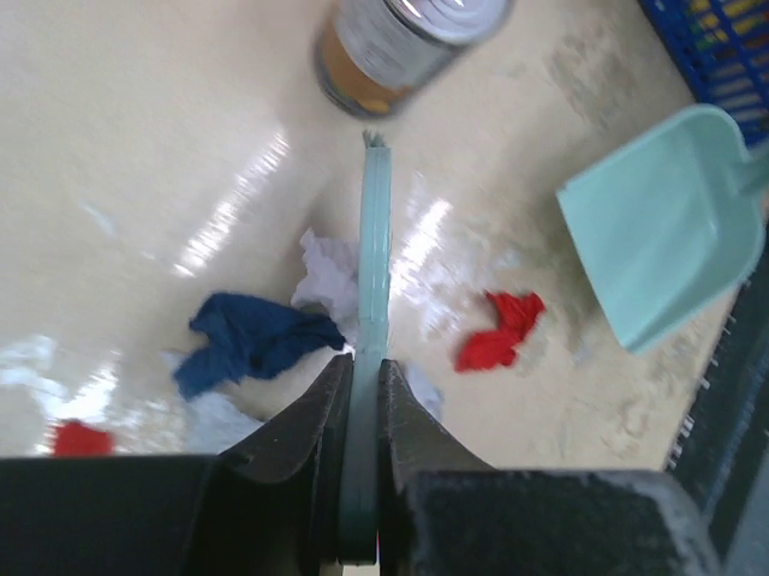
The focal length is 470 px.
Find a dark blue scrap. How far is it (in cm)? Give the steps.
Pixel: (260, 336)
Endpoints: (243, 296), (264, 378)
Size in the image = √((264 - 243)² + (378 - 296)²) = 85 px
Actual size ≈ 4.9 cm
Depth = focal length · actual size / size in the image = 470 · 4.9 / 85 = 27.1 cm
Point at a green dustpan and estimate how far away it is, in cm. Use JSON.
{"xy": [666, 222], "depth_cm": 34.1}
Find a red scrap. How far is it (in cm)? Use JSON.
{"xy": [76, 441], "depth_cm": 24.3}
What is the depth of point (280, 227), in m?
0.286
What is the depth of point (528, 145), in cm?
35.9
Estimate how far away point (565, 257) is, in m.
0.373
